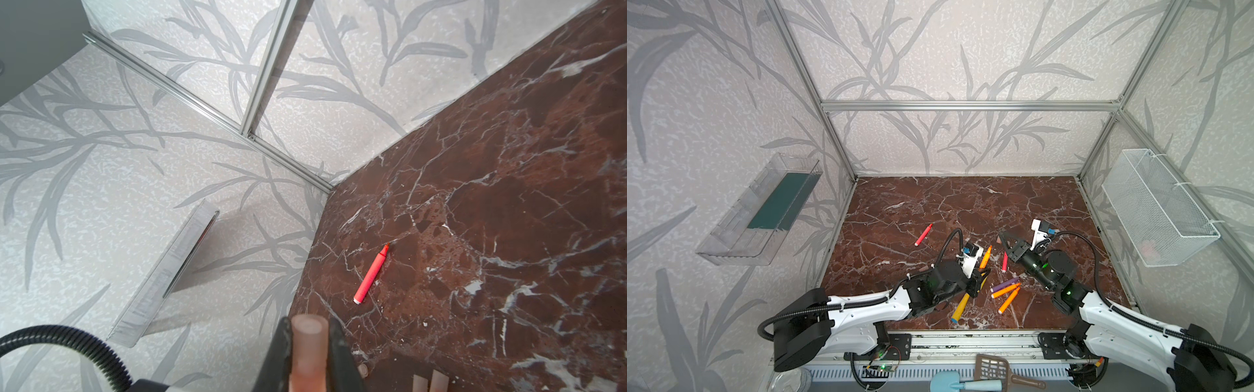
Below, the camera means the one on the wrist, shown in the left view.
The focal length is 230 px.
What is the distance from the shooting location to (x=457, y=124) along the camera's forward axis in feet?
1.49

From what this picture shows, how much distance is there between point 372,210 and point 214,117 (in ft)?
2.11

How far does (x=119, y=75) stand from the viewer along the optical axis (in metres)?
0.75

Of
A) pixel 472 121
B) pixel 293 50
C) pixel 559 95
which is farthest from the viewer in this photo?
pixel 293 50

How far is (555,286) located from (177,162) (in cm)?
87.5

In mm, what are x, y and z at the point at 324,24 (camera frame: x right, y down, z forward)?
(23, -348, 506)

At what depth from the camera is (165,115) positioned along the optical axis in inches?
30.58

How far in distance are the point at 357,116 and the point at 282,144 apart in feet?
1.06

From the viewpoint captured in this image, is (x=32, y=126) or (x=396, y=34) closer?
(x=396, y=34)

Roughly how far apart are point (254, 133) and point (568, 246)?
0.84m

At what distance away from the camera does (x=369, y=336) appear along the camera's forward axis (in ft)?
1.28

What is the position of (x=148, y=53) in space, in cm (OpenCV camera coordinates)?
(-52.9, -43.1, 72.8)

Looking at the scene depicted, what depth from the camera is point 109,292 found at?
0.59 meters

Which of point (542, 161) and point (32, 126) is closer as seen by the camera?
point (542, 161)

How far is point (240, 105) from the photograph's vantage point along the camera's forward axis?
0.78 meters

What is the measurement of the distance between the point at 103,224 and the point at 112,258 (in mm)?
92

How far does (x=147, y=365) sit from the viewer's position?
581mm

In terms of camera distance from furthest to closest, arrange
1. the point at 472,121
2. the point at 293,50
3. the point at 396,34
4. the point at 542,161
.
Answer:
the point at 293,50 → the point at 396,34 → the point at 472,121 → the point at 542,161

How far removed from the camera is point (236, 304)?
0.71 metres

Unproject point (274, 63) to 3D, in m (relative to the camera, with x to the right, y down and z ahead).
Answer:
(-0.104, -0.328, 0.613)

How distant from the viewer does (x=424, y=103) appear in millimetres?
567

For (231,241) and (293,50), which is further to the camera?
(231,241)

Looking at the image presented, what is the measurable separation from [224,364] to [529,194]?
773 mm
